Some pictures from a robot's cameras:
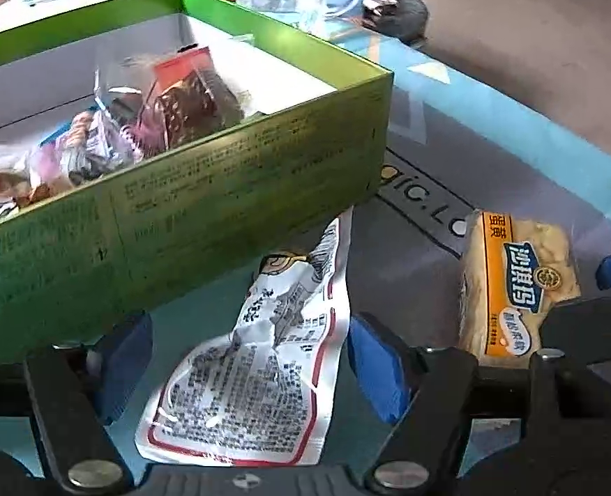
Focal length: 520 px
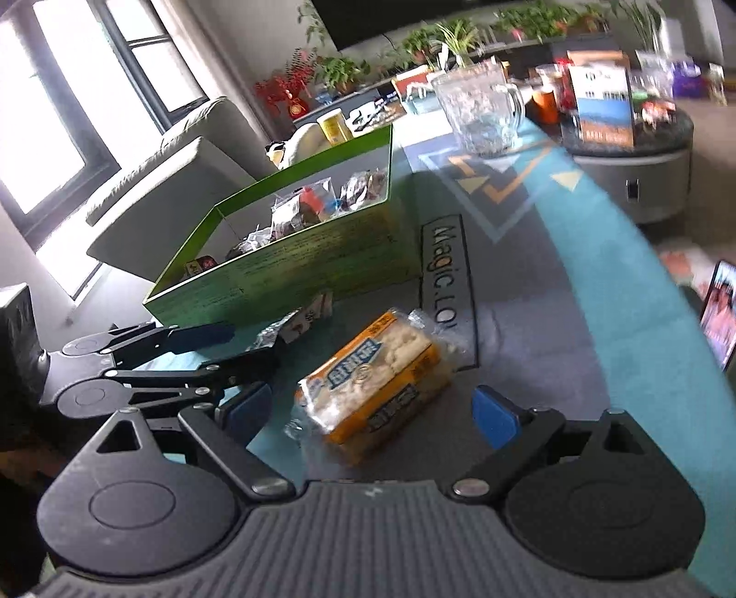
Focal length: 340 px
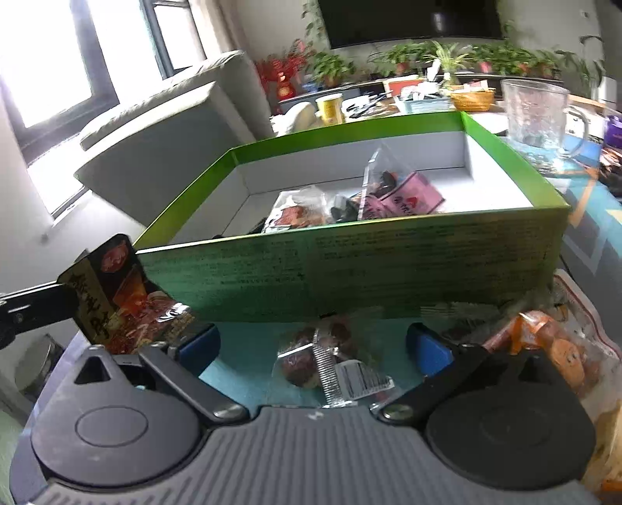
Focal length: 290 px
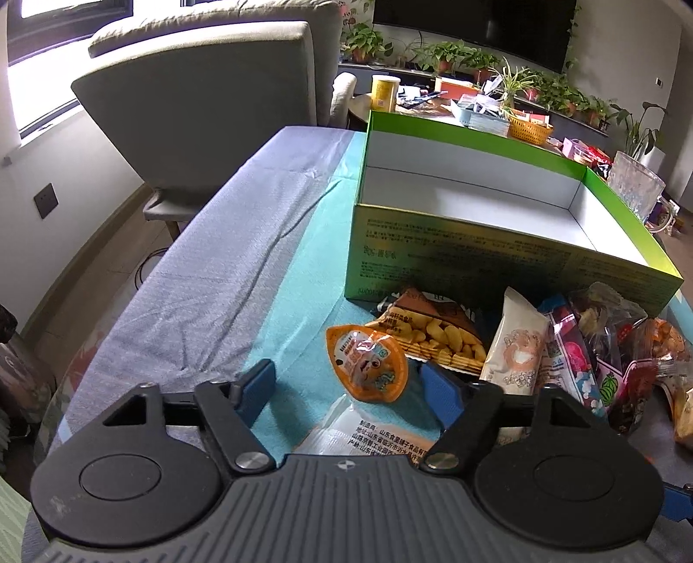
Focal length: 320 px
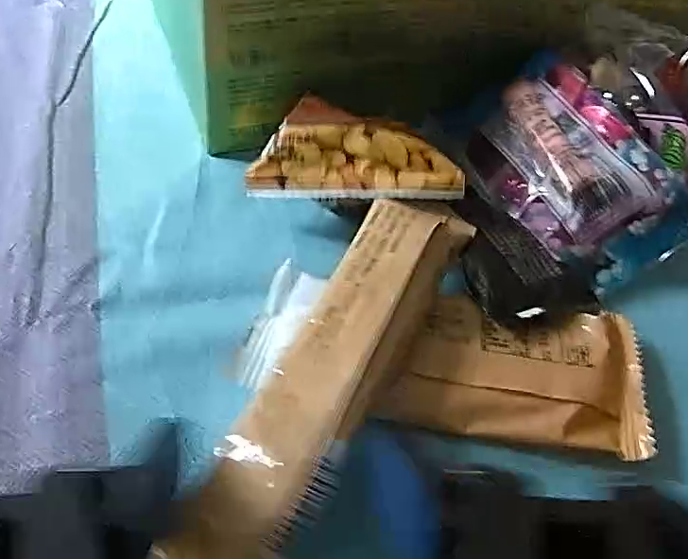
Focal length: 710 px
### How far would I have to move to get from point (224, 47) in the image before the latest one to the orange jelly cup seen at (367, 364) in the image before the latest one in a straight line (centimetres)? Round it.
54

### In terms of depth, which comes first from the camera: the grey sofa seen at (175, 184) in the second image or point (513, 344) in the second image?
point (513, 344) in the second image

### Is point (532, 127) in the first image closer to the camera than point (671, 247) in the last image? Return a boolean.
false

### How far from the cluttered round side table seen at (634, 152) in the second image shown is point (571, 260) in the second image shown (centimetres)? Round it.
65

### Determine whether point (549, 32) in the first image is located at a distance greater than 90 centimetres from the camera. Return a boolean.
true

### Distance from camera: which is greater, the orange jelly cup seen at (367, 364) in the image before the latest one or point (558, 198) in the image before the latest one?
point (558, 198) in the image before the latest one

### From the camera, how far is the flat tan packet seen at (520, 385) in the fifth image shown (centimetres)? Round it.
18

